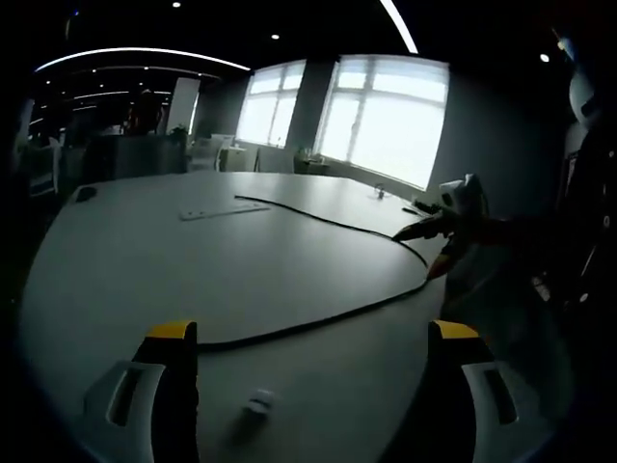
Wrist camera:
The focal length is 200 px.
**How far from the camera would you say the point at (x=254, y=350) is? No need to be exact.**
Roughly 0.2 m.

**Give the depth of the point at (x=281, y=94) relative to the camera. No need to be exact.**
I'd estimate 3.3 m.

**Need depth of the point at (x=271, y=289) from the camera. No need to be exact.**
It's 0.3 m away.

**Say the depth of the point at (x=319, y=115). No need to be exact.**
That's 2.8 m.

